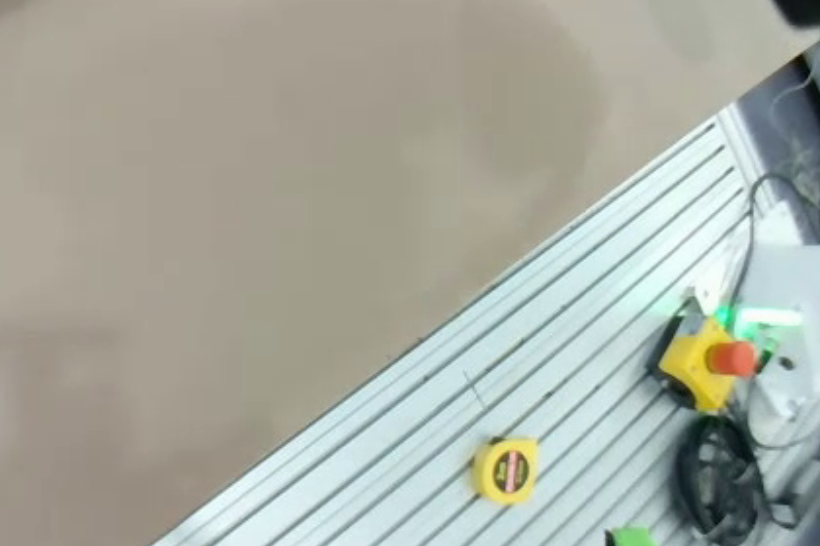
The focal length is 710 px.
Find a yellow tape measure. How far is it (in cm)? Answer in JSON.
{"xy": [506, 467], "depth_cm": 63.2}
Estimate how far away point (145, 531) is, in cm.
37.7
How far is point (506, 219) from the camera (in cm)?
48.3
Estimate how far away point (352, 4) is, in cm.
42.6
